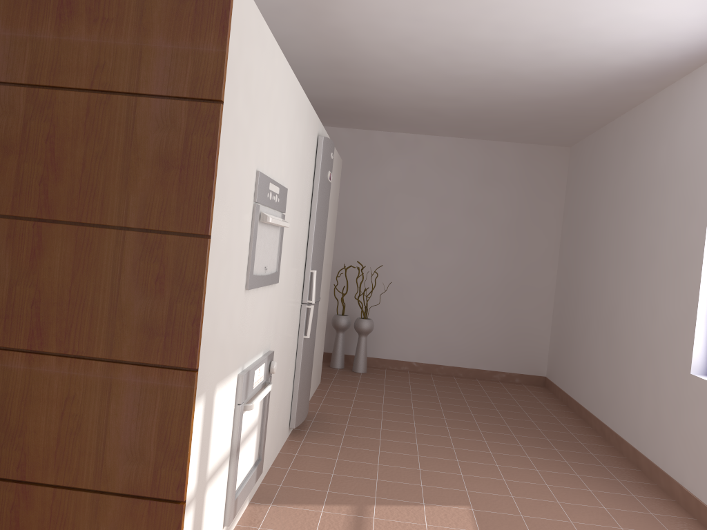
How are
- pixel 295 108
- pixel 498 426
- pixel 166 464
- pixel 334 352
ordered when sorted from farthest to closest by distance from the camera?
pixel 334 352 > pixel 498 426 > pixel 295 108 > pixel 166 464

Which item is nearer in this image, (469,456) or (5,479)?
(5,479)

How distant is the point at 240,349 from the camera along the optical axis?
2.35 m

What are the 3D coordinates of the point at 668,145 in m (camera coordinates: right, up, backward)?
(2.04, 0.78, -3.97)

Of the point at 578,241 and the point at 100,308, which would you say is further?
the point at 578,241

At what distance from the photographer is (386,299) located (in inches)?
256

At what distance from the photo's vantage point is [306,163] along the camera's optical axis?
138 inches

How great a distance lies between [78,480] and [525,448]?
3062 mm

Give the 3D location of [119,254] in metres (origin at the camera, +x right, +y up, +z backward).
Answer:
(-0.70, 0.03, -1.83)

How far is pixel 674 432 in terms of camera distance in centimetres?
351

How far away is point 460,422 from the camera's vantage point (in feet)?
15.1

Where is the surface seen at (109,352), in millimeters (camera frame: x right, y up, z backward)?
(-733, -262, -1839)

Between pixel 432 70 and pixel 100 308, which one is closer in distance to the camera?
pixel 100 308

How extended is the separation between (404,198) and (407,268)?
745 mm

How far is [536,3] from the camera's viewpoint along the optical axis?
300 centimetres

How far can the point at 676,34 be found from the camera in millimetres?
3200

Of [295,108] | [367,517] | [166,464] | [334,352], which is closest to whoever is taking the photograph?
[166,464]

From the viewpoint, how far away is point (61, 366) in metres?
1.85

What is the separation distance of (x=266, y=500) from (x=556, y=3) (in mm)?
2754

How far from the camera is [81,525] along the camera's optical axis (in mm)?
1854

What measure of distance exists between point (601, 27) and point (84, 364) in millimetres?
2955

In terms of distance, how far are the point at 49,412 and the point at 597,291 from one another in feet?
14.3

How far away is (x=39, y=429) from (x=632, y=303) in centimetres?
381
